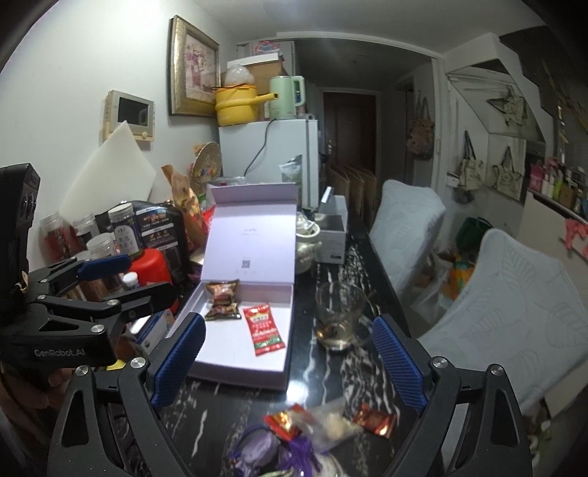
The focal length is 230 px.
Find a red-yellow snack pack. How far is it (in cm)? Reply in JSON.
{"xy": [266, 337], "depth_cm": 41.3}
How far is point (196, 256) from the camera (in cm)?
57.8
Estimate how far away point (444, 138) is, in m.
1.389
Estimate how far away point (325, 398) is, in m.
0.303
